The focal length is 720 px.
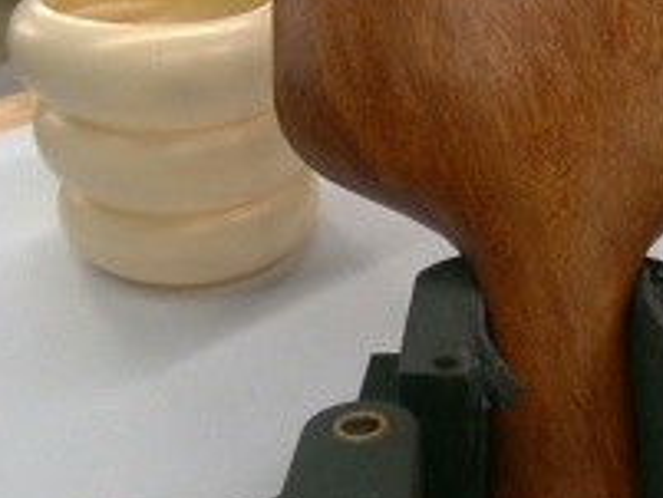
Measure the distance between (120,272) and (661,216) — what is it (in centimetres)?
24.4

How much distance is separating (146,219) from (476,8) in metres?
0.214

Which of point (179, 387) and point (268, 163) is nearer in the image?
point (179, 387)

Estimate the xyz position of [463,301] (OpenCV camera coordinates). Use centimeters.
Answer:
(1.6, 0.7, 8.8)

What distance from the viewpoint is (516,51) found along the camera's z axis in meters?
0.086

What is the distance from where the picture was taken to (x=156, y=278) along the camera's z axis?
0.293 m

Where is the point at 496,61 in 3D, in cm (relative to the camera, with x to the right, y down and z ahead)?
(2.0, -2.3, 8.6)

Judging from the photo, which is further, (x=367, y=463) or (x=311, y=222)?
(x=311, y=222)

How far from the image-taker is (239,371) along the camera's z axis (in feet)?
0.851

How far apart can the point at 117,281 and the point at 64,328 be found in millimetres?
30

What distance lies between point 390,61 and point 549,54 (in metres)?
0.019

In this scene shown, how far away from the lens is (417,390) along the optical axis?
7.3 cm

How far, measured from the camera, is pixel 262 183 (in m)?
0.280

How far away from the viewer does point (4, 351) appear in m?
0.275

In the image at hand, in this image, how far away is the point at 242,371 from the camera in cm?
25.9

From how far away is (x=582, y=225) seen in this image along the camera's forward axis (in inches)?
3.32

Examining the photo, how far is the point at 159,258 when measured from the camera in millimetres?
287

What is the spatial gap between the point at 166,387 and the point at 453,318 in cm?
18.8

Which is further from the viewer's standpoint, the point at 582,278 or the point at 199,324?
the point at 199,324

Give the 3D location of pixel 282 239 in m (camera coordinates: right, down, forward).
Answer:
(-0.018, -0.003, 0.298)

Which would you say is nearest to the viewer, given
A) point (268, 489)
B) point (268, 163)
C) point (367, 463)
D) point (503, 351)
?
point (367, 463)

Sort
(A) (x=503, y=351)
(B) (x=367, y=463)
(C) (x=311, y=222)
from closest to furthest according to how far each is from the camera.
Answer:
(B) (x=367, y=463)
(A) (x=503, y=351)
(C) (x=311, y=222)

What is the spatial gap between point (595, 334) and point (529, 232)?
0.049 feet
